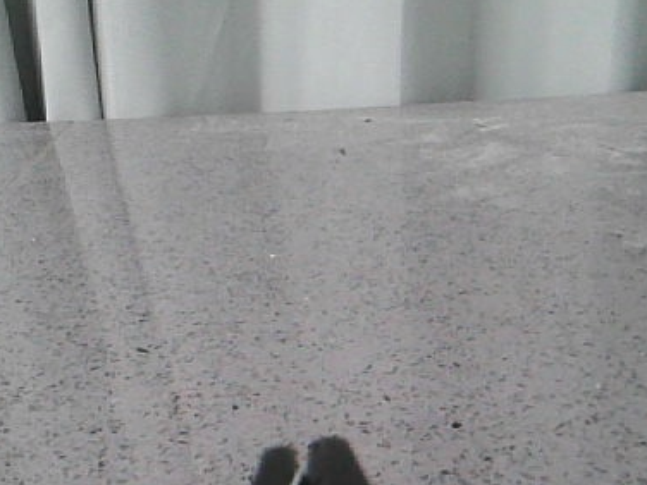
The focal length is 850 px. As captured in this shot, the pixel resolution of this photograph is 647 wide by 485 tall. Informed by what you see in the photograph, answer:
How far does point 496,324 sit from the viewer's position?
0.33 m

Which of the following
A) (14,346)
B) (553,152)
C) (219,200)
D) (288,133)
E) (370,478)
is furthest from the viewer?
(288,133)

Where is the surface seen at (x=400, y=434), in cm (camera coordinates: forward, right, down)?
(26.9, 2.4, 6.1)

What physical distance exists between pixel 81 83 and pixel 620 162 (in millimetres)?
392

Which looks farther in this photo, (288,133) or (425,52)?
(425,52)

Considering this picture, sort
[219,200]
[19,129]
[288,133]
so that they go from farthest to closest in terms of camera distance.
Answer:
[19,129] → [288,133] → [219,200]

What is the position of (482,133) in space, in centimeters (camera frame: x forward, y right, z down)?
(57.5, 10.7, -7.3)

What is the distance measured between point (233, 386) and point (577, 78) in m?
0.46

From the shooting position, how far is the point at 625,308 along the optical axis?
1.117 ft

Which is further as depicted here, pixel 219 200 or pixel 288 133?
pixel 288 133

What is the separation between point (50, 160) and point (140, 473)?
1.152 feet

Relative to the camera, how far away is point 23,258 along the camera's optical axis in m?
0.41

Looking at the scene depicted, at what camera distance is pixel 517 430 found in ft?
0.88

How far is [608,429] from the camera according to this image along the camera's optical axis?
0.27m

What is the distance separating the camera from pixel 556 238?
1.341 ft

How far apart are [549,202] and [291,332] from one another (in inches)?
7.34

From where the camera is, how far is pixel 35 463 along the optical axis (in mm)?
263

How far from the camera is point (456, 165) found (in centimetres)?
51.3

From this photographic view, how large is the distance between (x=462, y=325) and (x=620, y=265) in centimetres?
9.1

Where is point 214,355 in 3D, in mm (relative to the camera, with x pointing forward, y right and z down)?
(320, -42, 43)

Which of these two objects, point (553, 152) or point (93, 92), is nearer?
point (553, 152)

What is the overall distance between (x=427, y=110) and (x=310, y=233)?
240mm

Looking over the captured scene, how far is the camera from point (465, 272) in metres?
0.38
